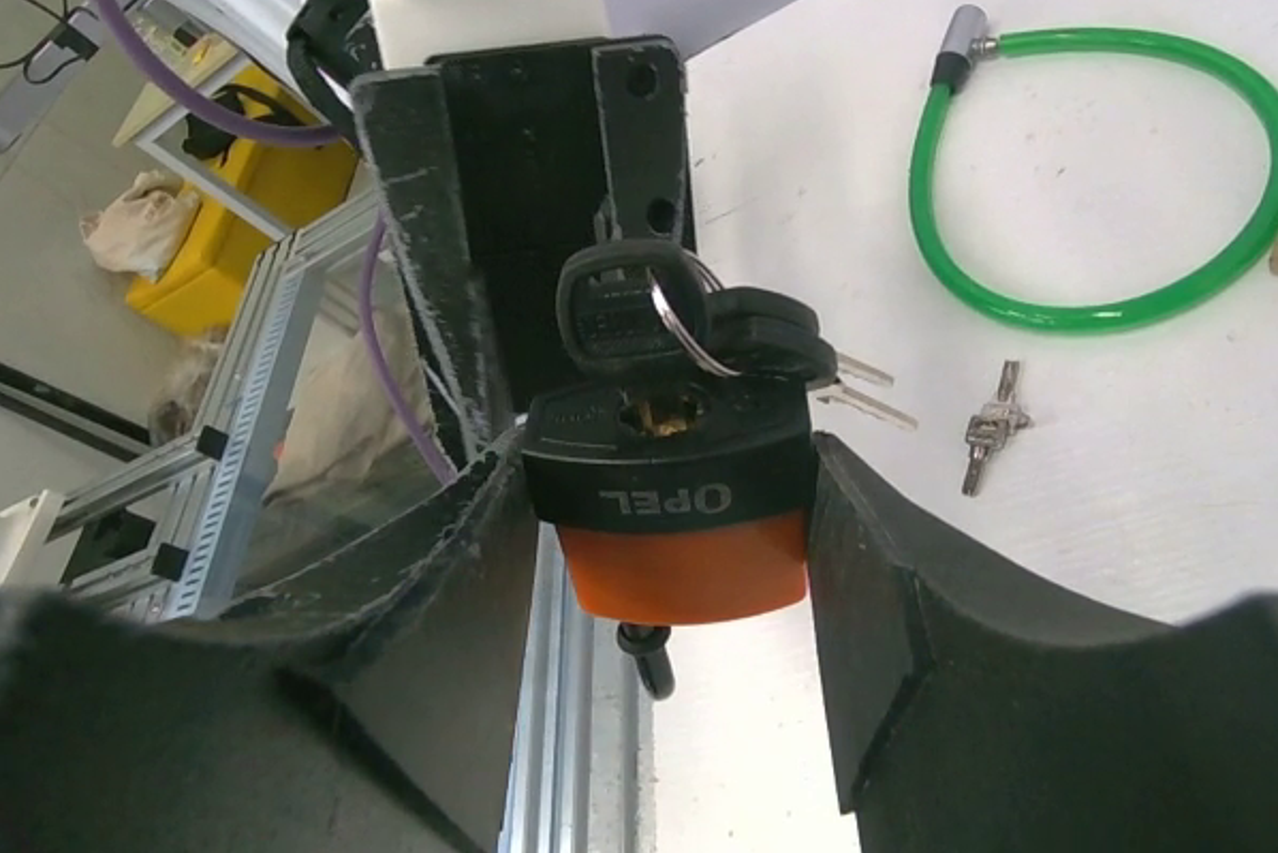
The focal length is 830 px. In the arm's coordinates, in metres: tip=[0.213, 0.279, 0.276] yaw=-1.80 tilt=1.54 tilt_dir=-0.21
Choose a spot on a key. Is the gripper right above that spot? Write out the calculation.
Key: at (1001, 417)
Going straight down, the gripper lands at: (674, 448)
Gap right in the picture ~ 0.024 m
Gap up in the picture ~ 0.139 m
Picture right, in the arm's axes = (cos(yaw), sin(yaw)) = (cos(-1.80), sin(-1.80)) = (-0.227, -0.974)
Picture up, in the arm's axes = (-sin(yaw), cos(yaw)) = (0.974, -0.227)
Move = gap right * picture right + gap up * picture up = 0.024 * (-0.227, -0.974) + 0.139 * (0.974, -0.227) = (0.130, -0.055) m
New position = tip + move = (0.213, 0.279) + (0.130, -0.055) = (0.343, 0.224) m
Length of the move = sqrt(0.130**2 + (-0.055)**2) = 0.141 m
Lined up (within 0.02 m)? 0.141 >= 0.02, so no
